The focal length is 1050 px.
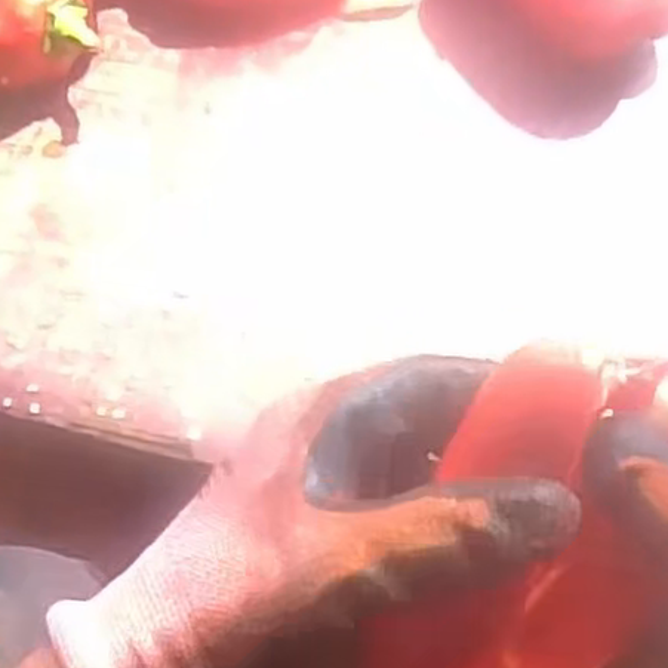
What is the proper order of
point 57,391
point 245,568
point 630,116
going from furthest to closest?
point 630,116
point 57,391
point 245,568

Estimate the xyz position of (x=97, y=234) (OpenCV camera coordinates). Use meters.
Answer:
(-0.115, -0.048, 0.507)

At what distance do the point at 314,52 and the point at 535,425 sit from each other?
338mm

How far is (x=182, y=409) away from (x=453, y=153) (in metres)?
0.186

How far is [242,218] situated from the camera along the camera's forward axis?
0.508 meters

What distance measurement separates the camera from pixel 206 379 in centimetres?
46.5

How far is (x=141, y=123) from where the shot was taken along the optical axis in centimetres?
54.1

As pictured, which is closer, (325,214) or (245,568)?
(245,568)

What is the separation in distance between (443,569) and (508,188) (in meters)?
0.288

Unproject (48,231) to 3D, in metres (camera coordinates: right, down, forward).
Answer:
(-0.139, -0.050, 0.509)

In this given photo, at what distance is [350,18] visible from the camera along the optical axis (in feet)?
1.842

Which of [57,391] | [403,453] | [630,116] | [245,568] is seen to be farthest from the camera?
[630,116]

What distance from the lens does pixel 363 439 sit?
0.299 m

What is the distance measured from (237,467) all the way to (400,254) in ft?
0.726

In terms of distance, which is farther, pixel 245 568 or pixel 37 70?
pixel 37 70

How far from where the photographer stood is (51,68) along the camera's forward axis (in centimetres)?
53.3

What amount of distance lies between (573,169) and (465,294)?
0.283ft

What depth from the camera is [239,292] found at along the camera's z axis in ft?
1.602

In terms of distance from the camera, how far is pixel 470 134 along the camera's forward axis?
0.525 meters

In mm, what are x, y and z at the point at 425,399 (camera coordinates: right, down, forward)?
(27, 19, 308)

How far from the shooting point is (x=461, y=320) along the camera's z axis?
1.549 ft

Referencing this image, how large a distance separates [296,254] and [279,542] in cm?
24.8
